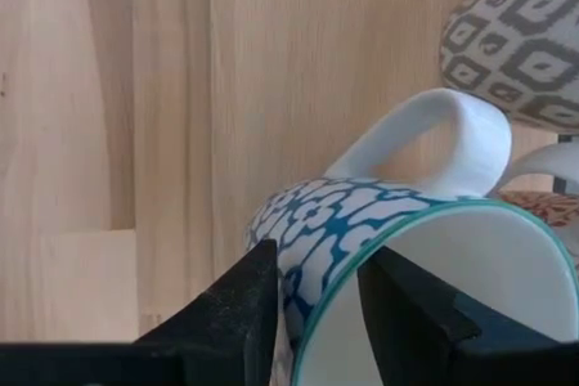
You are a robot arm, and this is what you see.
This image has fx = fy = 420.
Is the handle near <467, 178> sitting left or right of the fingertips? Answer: I'd say right.
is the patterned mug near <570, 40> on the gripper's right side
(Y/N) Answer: Y.
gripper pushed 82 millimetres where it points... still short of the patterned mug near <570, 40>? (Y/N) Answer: N.
